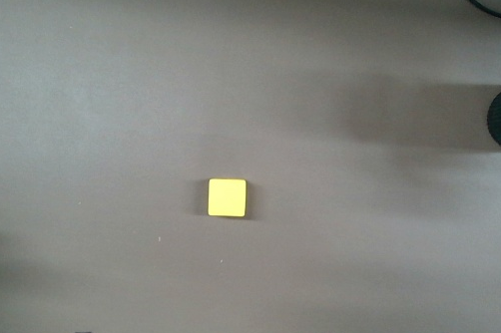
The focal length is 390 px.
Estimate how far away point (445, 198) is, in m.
0.568
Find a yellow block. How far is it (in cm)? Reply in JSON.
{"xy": [228, 192], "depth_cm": 52.2}
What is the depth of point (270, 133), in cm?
56.2
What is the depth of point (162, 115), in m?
0.562
